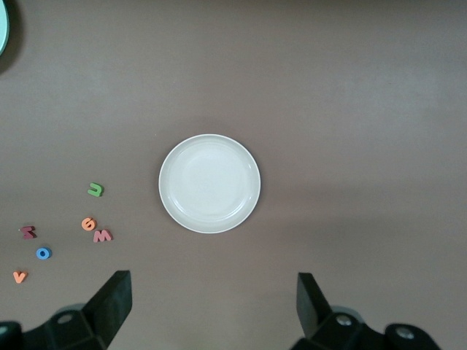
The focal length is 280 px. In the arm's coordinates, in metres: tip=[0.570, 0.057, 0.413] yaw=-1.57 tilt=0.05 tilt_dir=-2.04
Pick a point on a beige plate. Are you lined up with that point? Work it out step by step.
Beige plate: pixel (209, 183)
Going straight down, the gripper lands at: (218, 177)
Error right in the image ≈ -0.019 m
Error up in the image ≈ -0.011 m
Image right, in the arm's axes = (cos(yaw), sin(yaw)) = (cos(-1.57), sin(-1.57)) = (0.001, -1.000)
Image up, in the arm's axes = (-sin(yaw), cos(yaw)) = (1.000, 0.001)
Move = error right · image right + error up · image up = -0.019 · (0.001, -1.000) + (-0.011) · (1.000, 0.001) = (-0.011, 0.019) m
Target = tip + move = (0.570, 0.057) + (-0.011, 0.019) = (0.559, 0.076) m
Distance to move = √((-0.011)² + 0.019²) = 0.022 m
Lined up (within 0.02 m)? 0.022 ≥ 0.02, so no
